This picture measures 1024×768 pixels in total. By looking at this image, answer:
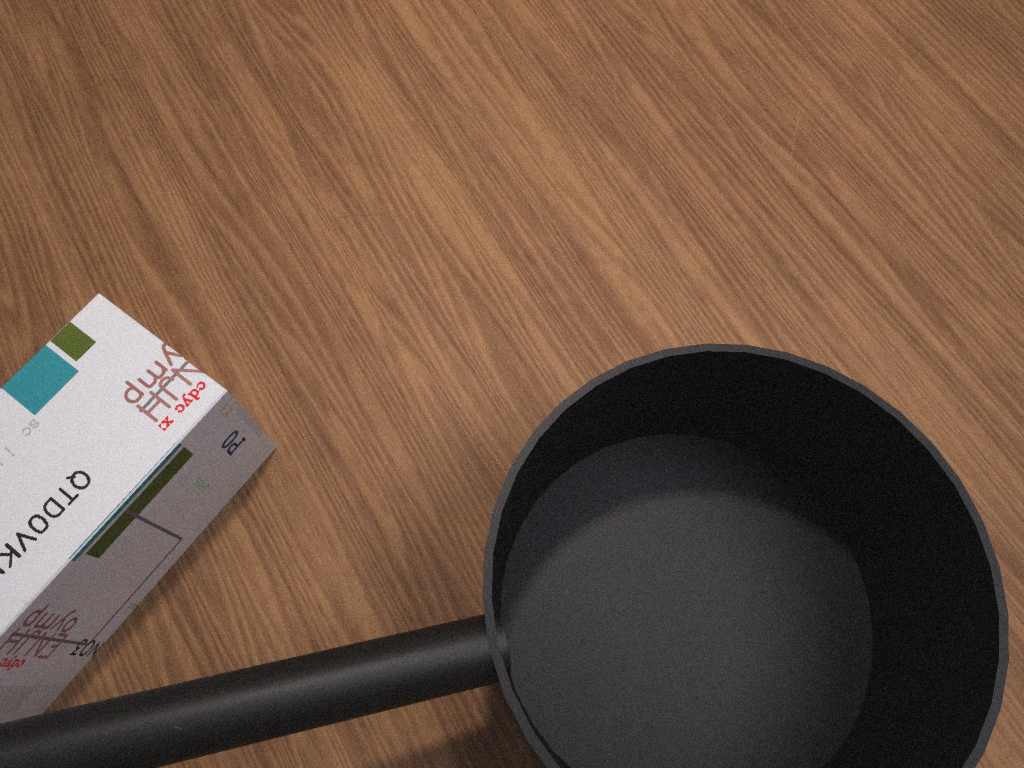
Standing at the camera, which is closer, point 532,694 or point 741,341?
point 532,694

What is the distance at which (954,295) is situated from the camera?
0.414 m

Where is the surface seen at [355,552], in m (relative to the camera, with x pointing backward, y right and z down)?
(-0.365, -0.069, 0.074)

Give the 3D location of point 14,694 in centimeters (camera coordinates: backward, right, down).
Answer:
(-31.1, -18.7, 11.7)

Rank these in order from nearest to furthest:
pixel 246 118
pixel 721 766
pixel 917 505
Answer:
pixel 917 505 → pixel 721 766 → pixel 246 118

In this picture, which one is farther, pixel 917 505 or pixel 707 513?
pixel 707 513

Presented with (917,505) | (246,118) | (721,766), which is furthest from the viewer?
(246,118)

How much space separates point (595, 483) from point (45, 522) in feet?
0.717

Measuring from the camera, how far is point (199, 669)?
0.347 meters

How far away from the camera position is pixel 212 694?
0.793ft

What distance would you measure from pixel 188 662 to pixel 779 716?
247mm

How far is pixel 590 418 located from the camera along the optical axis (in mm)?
325

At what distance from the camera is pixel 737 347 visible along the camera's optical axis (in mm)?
299

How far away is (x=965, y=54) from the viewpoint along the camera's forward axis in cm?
47.0

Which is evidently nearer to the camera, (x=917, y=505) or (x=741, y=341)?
(x=917, y=505)

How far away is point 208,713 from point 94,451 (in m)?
0.116

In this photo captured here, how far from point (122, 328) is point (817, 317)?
31.5cm

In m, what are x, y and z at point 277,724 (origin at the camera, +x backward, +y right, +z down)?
(-0.244, -0.069, 0.100)

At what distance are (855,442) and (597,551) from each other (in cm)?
11.6

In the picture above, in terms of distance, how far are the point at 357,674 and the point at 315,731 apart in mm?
109

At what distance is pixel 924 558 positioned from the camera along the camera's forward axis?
0.309 meters

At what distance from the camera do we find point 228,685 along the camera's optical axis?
24.4 cm

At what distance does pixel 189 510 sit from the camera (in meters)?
0.345
